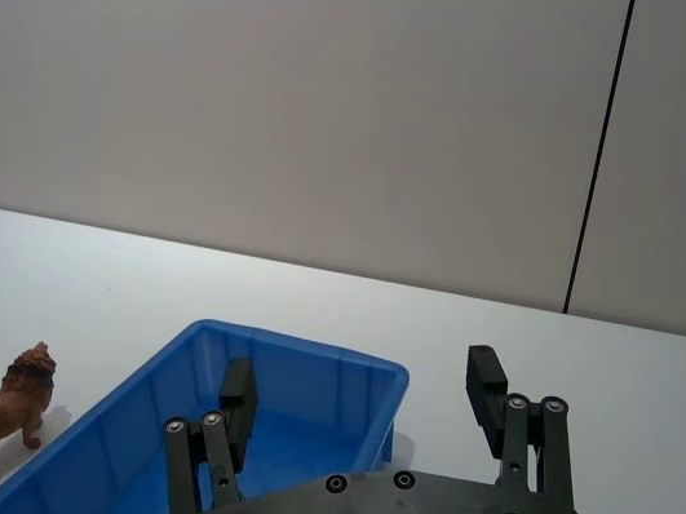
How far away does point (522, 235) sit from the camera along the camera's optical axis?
55.2 cm

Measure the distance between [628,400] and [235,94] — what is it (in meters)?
0.516

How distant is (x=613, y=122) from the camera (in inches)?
18.68

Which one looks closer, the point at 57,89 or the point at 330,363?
the point at 330,363

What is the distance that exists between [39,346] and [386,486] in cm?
36.2

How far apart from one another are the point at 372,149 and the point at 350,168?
1.43 inches

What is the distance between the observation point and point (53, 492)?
0.948ft

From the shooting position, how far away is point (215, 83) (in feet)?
1.979

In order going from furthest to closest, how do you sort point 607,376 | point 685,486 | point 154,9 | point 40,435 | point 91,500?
point 154,9
point 607,376
point 40,435
point 685,486
point 91,500

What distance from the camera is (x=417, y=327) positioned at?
53.4 cm

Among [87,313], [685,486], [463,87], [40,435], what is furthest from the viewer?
[87,313]

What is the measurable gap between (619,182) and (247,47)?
16.69 inches

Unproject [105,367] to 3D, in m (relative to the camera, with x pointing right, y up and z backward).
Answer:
(-0.216, -0.100, -0.466)

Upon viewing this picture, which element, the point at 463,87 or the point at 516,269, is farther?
the point at 516,269

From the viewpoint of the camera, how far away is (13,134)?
2.467 feet

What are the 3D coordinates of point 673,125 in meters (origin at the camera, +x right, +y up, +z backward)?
(0.304, 0.121, -0.457)

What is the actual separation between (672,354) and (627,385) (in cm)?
8.3

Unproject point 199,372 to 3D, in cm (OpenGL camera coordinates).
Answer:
(-11.5, -9.2, -41.1)

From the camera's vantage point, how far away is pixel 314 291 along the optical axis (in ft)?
1.958

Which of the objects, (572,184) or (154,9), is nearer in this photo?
(572,184)

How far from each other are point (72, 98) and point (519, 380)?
0.659 m

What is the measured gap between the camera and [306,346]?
384mm

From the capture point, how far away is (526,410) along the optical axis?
0.143m
